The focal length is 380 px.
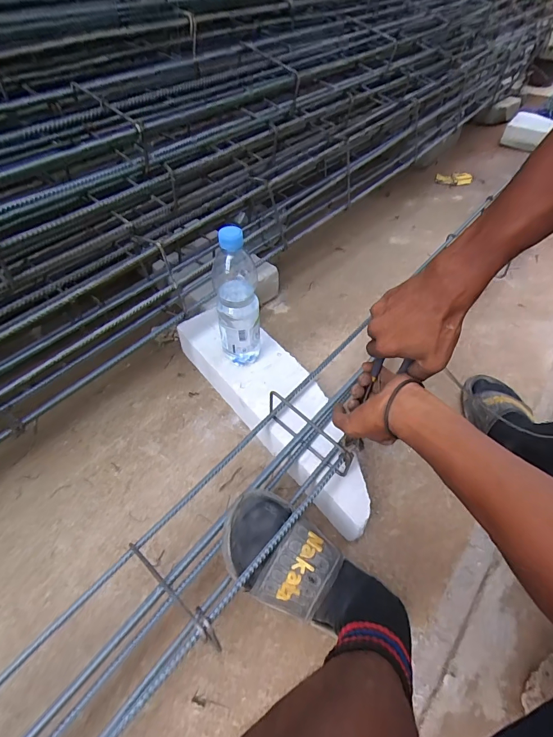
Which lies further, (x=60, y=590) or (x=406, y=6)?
(x=406, y=6)

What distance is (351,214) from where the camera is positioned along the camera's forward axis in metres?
1.132

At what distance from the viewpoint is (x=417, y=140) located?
3.603ft

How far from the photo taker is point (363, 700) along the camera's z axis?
0.721ft

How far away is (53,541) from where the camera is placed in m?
0.552

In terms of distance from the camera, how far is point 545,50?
1905 millimetres

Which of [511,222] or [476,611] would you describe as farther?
[476,611]

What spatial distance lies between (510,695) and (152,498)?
0.509 metres

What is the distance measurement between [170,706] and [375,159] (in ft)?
3.900

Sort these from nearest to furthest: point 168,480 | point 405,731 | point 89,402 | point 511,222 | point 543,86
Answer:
point 405,731
point 511,222
point 168,480
point 89,402
point 543,86

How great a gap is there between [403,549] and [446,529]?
0.242ft

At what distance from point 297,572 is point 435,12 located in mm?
1422

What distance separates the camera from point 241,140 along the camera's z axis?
782 millimetres

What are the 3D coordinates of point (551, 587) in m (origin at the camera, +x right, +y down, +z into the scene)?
(0.178, 0.142, 0.245)

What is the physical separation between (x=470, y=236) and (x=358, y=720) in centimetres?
34.5

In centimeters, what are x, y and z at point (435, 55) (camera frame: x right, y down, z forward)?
(45.8, -89.9, 108.7)

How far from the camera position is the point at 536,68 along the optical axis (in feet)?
6.138

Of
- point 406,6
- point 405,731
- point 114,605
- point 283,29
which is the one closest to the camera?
point 405,731

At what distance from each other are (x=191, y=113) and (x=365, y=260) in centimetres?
52.7

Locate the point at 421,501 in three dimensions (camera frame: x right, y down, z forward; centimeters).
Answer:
(22.6, 20.7, 58.8)

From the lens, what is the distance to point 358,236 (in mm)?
1062

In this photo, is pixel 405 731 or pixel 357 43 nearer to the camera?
pixel 405 731

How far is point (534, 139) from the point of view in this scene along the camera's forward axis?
1.488 meters
